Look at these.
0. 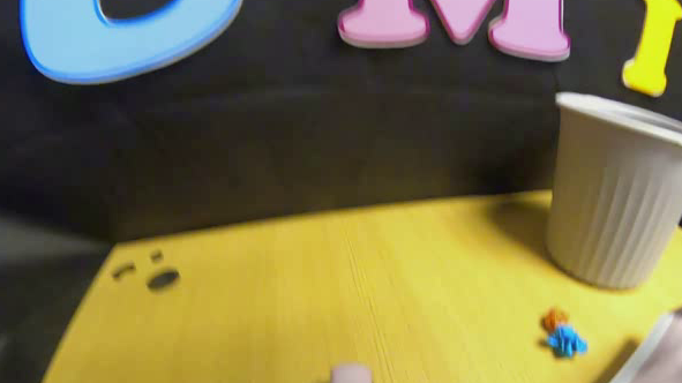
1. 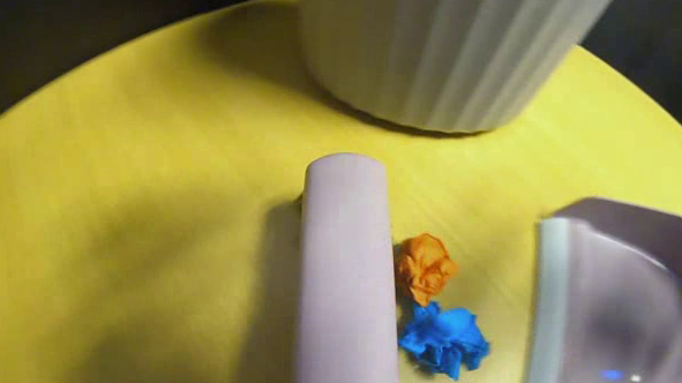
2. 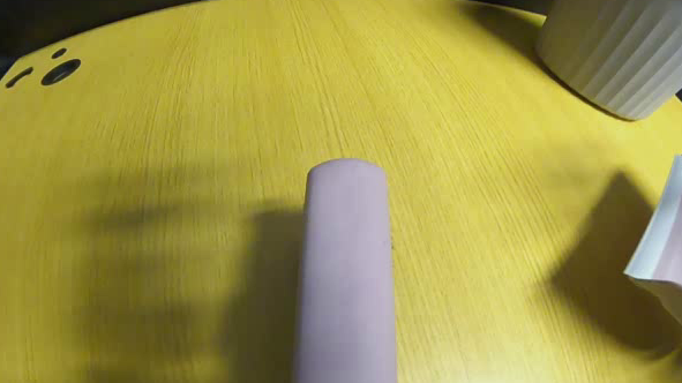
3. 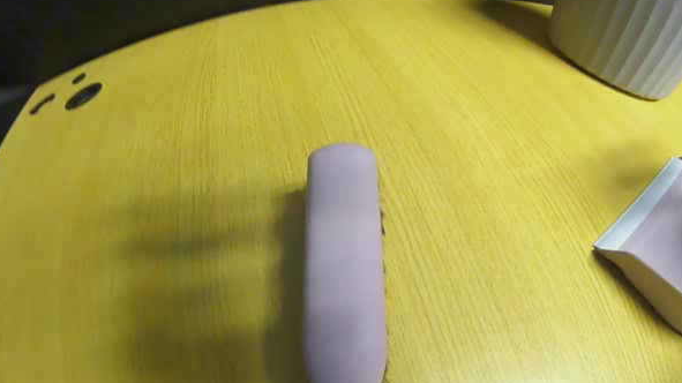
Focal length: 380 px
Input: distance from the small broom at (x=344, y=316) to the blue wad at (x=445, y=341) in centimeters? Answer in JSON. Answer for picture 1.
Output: {"estimate_cm": 4.9}
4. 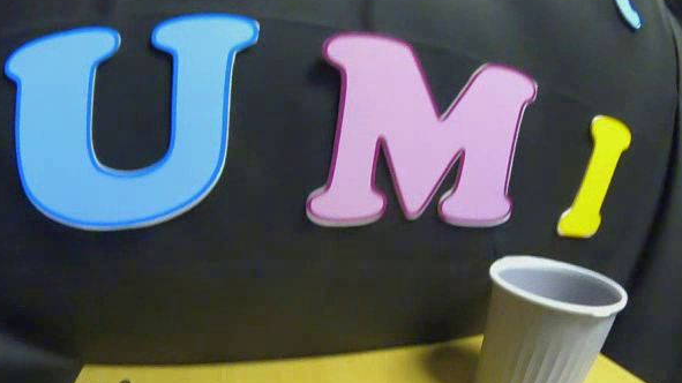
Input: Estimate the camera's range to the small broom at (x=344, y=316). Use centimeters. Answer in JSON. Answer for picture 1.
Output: {"estimate_cm": 10.6}
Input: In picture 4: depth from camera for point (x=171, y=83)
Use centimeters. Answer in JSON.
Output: {"estimate_cm": 33.6}
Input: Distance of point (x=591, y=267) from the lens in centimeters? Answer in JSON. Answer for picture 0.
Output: {"estimate_cm": 35.4}
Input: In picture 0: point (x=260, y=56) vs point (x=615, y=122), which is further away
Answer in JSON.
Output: {"estimate": "point (x=260, y=56)"}
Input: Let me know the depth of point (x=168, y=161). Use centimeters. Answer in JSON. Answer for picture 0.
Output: {"estimate_cm": 43.6}
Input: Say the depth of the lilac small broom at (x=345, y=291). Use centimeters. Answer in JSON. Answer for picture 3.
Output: {"estimate_cm": 11.5}
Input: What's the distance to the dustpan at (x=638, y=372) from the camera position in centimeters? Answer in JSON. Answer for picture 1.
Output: {"estimate_cm": 12.5}
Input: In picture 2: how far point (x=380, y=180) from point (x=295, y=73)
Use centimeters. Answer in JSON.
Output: {"estimate_cm": 16.2}
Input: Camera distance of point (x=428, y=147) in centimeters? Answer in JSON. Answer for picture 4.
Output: {"estimate_cm": 44.4}
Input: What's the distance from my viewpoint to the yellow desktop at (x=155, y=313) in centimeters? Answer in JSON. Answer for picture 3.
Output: {"estimate_cm": 17.4}
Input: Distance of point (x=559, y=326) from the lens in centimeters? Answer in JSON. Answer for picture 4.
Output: {"estimate_cm": 31.2}
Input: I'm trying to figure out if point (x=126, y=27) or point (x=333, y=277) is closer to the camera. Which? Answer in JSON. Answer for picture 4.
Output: {"estimate": "point (x=126, y=27)"}
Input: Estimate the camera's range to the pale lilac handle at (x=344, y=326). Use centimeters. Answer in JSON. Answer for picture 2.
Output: {"estimate_cm": 10.3}
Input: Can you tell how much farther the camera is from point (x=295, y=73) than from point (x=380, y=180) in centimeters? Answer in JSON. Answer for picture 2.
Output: {"estimate_cm": 12.1}
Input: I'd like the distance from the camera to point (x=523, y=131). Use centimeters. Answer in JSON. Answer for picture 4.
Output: {"estimate_cm": 48.7}
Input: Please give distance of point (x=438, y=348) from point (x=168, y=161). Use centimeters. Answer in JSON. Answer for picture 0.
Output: {"estimate_cm": 39.9}
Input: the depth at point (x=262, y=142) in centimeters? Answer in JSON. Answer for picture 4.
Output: {"estimate_cm": 39.0}
